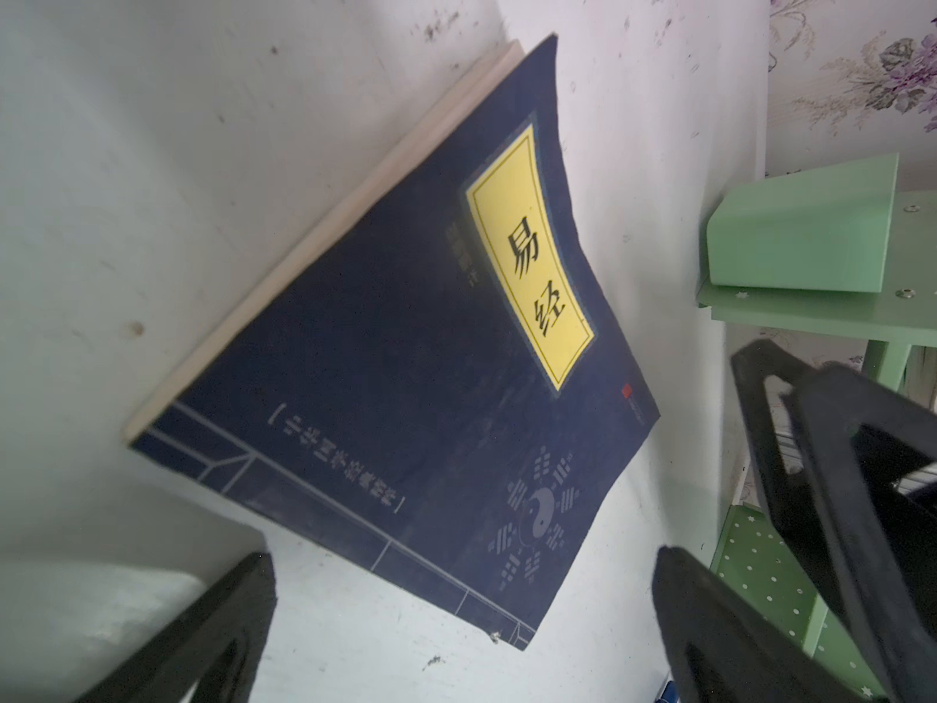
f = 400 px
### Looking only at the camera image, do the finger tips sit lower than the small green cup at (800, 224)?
yes

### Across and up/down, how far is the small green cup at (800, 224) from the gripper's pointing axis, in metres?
0.221 m right and 0.039 m up

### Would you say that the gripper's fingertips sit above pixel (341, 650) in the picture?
yes

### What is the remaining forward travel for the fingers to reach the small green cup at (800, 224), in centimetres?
19.9 cm

